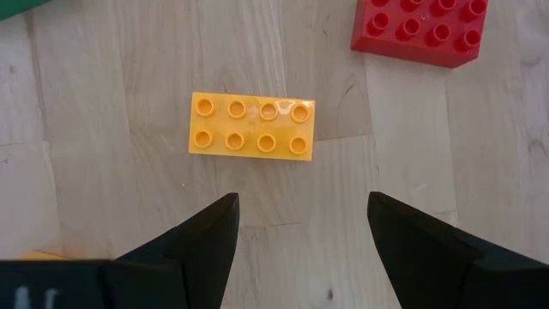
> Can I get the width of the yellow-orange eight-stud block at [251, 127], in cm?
3.0
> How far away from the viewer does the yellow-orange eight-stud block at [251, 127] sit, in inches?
5.5
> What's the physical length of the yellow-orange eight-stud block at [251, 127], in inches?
2.4
